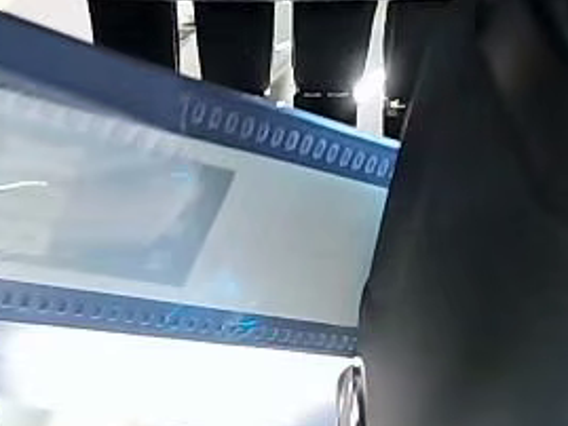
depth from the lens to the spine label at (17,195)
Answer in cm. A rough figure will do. 8 centimeters.
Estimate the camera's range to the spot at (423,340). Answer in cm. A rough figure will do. 7 centimeters.
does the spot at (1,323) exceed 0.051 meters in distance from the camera Yes.
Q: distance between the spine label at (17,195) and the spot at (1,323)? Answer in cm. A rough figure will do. 2 centimeters.
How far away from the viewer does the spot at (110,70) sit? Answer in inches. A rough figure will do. 3 inches.
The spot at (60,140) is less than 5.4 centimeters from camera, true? No.
